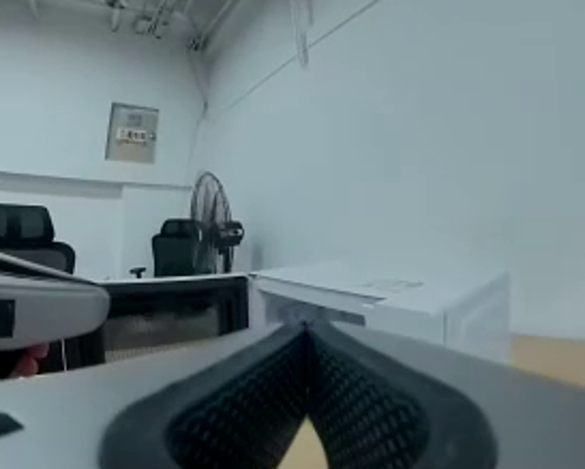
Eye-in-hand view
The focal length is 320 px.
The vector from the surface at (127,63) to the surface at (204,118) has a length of 3.0 feet.
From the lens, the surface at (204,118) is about 9.6 feet away.
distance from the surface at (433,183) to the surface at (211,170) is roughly 7.0 feet
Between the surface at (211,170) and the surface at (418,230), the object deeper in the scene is the surface at (211,170).
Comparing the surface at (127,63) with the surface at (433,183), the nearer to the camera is the surface at (433,183).
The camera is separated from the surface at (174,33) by 8.8 feet.
